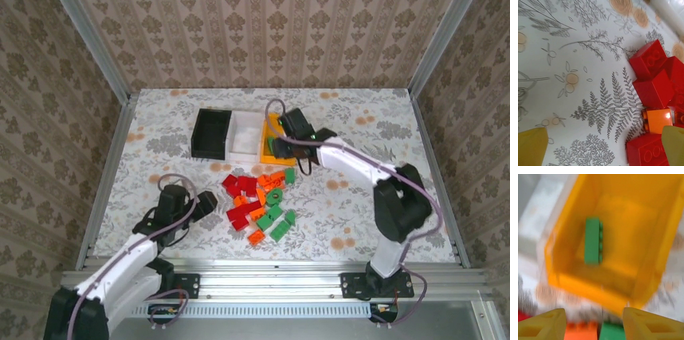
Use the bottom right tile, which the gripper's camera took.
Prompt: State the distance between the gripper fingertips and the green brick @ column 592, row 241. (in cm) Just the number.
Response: 11.6

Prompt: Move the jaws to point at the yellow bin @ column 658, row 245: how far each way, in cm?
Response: right by 7.2 and up by 1.9

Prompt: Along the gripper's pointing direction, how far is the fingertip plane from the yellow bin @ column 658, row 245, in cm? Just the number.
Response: 8.0

